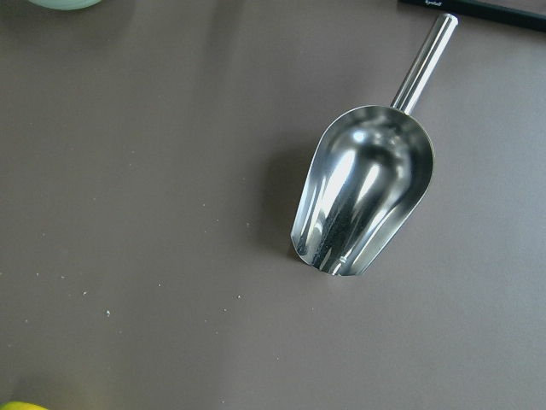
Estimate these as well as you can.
How far does the metal scoop at 363,192 lie from the point of view of this shot? Tell me briefly.
34.1 cm, roughly.
What's the range from the camera to the spot at pixel 98,157? Tell me briefly.
Approximately 36.1 cm.
How much distance separates the camera from the spot at pixel 365,389? Tell me briefly.
That's 33.1 cm.
In this image, is the spot at pixel 235,55 over 93 cm away from the camera?
no
